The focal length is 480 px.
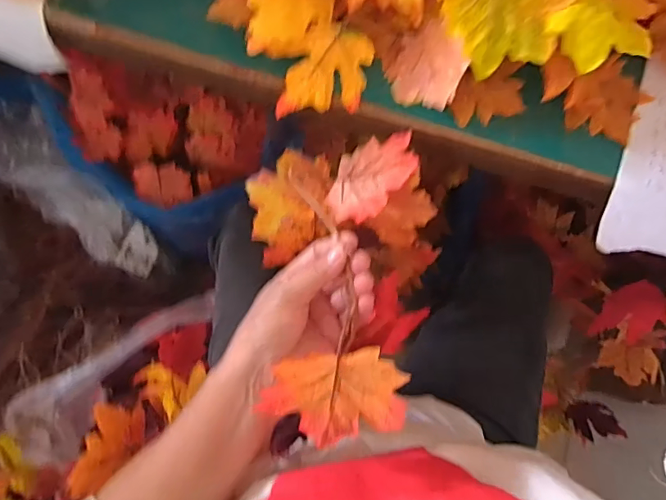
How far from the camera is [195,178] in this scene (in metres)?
0.86

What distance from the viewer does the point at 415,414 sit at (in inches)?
18.68

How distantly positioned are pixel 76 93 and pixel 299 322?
2.270 feet

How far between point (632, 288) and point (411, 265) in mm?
282

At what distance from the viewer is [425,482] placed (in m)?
0.30

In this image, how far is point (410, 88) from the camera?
1.366 ft

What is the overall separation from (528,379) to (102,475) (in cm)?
44.9

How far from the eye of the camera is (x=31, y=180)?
3.044 feet

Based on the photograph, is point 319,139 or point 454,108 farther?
point 319,139

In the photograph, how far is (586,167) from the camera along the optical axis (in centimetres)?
41.6

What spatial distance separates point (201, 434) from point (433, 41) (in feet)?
1.18

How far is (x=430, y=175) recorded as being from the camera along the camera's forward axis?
91.4 centimetres

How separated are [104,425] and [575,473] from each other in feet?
3.29

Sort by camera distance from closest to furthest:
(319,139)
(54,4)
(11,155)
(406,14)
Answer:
(406,14) → (54,4) → (319,139) → (11,155)

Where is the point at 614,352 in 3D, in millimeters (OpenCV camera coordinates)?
(412, 148, 675)

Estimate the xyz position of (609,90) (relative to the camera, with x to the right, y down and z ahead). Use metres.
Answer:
(0.251, -0.145, 0.418)

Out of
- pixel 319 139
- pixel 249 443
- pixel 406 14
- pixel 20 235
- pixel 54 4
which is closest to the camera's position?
pixel 249 443

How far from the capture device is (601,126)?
41.3cm

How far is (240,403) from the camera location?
1.123 feet

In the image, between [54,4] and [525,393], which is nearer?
[54,4]

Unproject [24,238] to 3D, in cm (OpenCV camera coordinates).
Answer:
(-64.9, -2.4, 106.3)

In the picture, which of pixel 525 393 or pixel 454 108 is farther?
pixel 525 393

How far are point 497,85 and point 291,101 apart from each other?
182 mm
